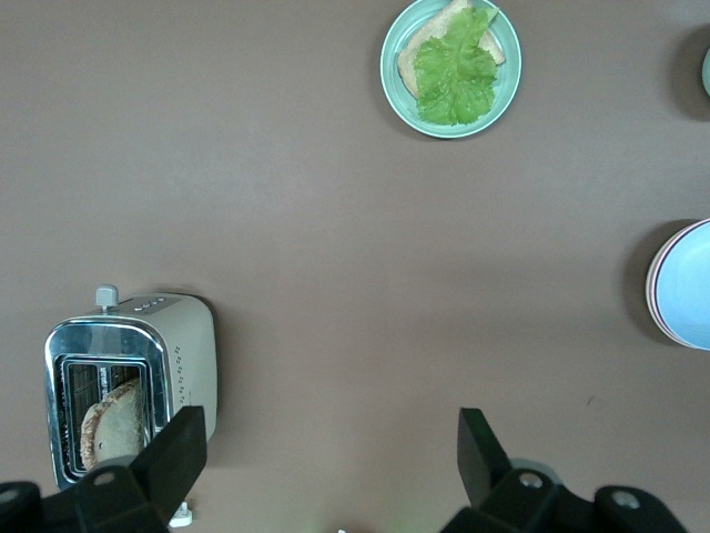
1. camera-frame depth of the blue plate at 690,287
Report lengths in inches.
25.5 in
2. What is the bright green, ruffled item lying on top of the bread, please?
It is a leaf of lettuce.
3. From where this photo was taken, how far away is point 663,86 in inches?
24.7 in
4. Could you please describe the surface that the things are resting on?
A plain, greyish flat surface.
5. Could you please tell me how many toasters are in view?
There is one toaster in view.
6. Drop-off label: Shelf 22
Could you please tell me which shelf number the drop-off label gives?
The drop-off label gives shelf 22.
